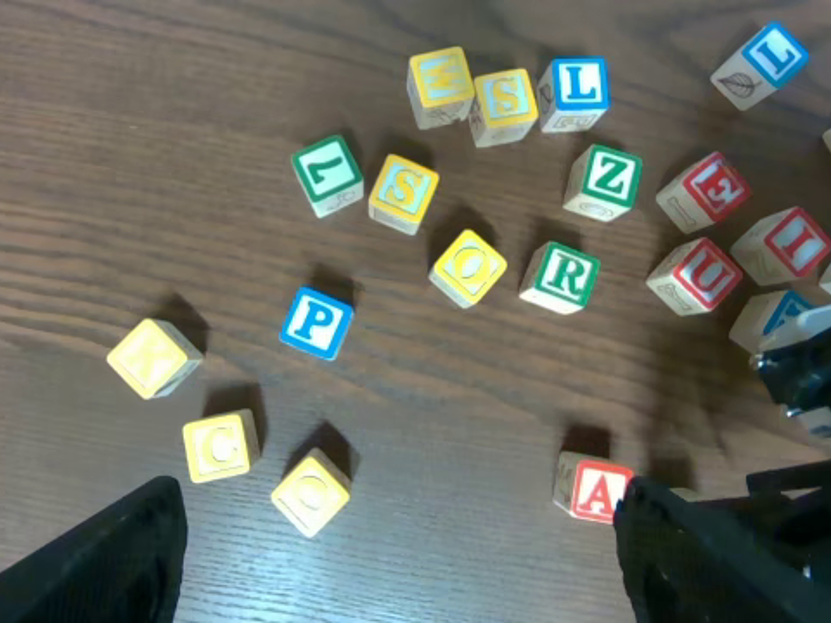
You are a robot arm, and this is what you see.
Does moving the pale block @ column 783, row 248 leftward, as the camera sees it, eat into the gap between it and the yellow block @ column 310, row 495? -> Yes.
An arrow drawn on the photo from the pale block @ column 783, row 248 to the yellow block @ column 310, row 495 points which way horizontally, left or right? -> Left.
